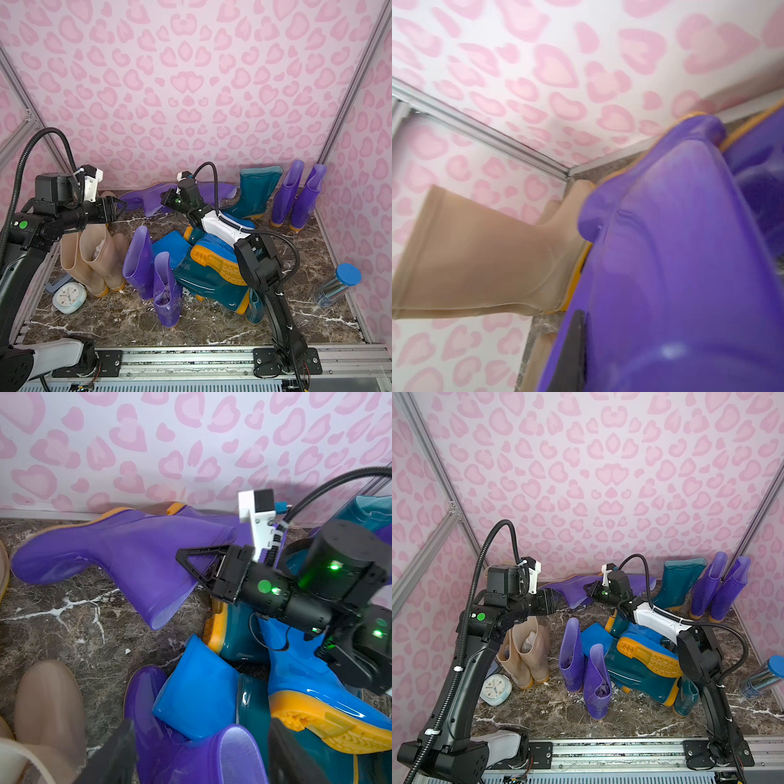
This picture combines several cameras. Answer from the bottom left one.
The arm's lateral step to align the jaws with the purple boot seen at (x=110, y=553) is 5.5 inches to the left.
The z-distance from the camera to the purple boot seen at (x=110, y=553) is 14.2 inches.
